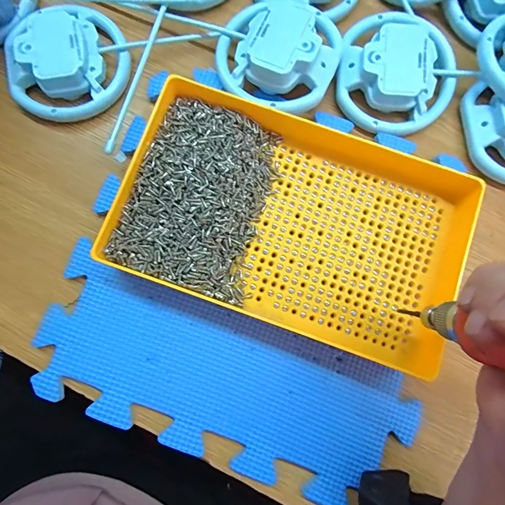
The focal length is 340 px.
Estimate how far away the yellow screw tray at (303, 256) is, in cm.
25.9
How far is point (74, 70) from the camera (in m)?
0.272
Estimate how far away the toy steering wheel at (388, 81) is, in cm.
28.9
